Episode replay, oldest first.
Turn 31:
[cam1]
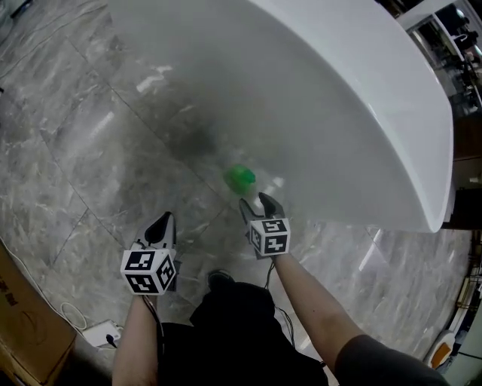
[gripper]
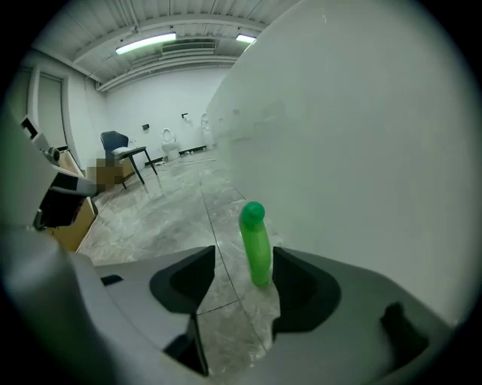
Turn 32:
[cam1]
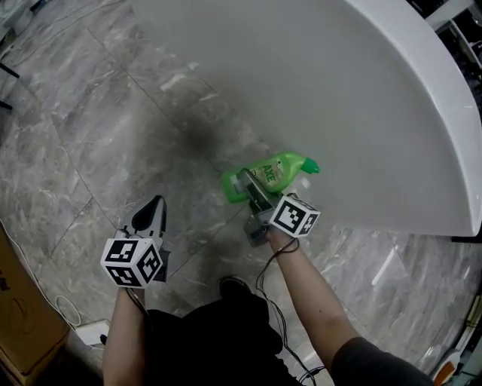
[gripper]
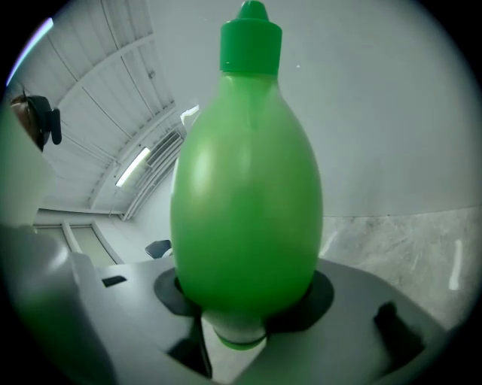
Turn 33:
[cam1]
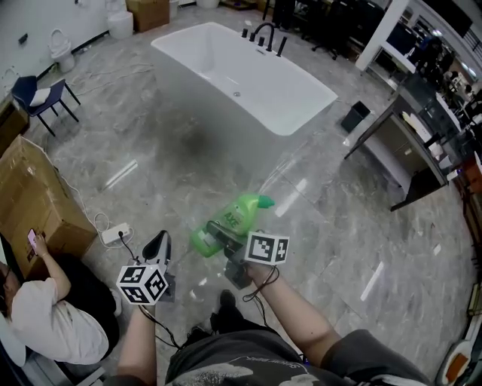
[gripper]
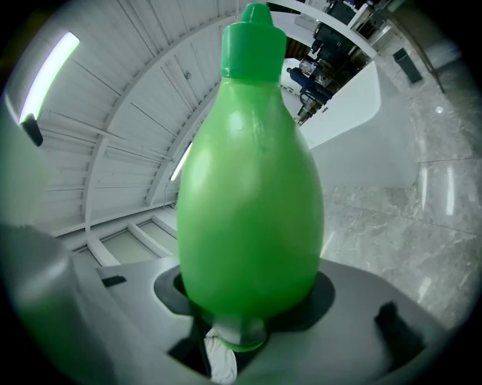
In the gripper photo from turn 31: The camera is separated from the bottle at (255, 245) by 7.0 inches.
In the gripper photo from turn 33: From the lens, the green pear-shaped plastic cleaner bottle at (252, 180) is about 2.0 inches away.
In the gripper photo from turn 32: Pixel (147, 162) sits 109.3 inches from the camera.
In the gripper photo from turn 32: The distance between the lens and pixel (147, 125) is 80.7 inches.
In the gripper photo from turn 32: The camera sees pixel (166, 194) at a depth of 138.1 inches.
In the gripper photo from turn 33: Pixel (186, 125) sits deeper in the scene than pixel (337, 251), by 75.6 inches.
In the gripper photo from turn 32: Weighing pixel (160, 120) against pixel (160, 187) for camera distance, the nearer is pixel (160, 120).
